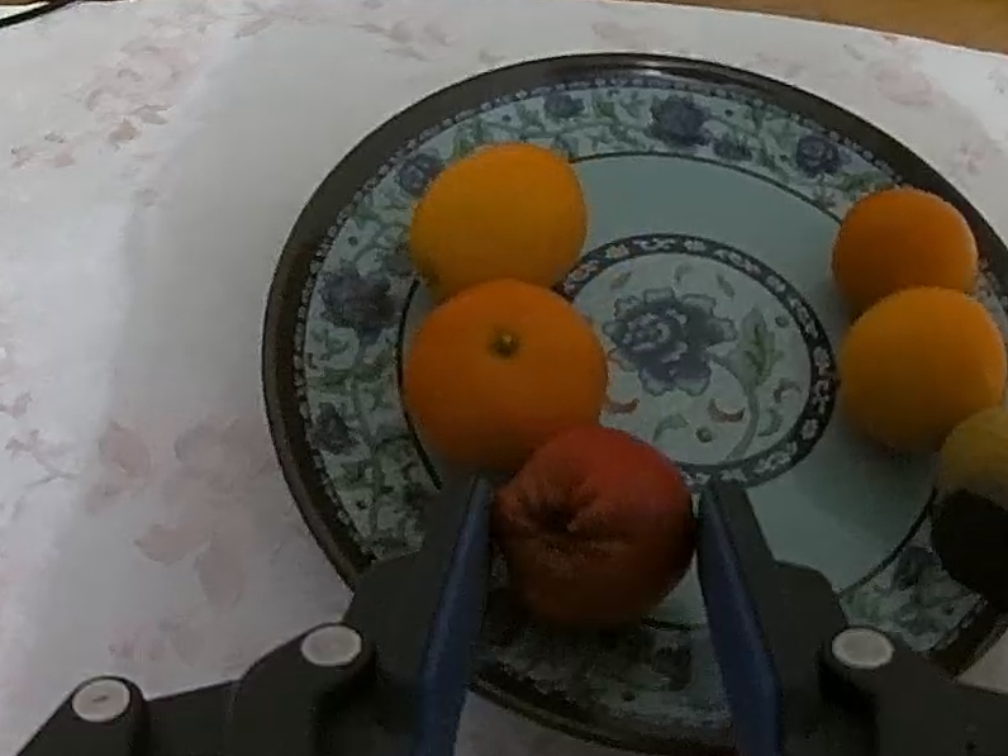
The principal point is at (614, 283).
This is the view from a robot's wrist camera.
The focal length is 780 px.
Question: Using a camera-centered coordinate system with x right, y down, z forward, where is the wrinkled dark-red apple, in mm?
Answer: (1, 32, 107)

